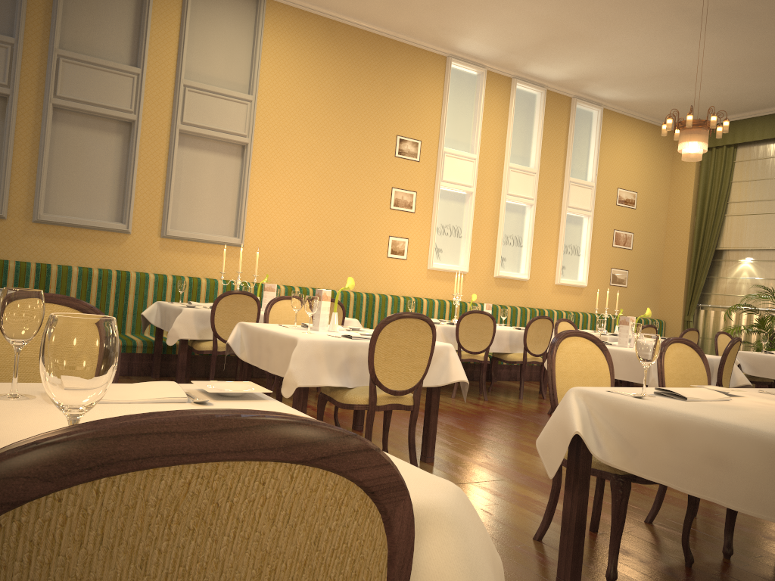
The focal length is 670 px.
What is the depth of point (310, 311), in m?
4.076
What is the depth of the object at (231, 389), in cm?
167.1
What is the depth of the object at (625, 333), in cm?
605.7
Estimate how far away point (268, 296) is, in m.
6.609
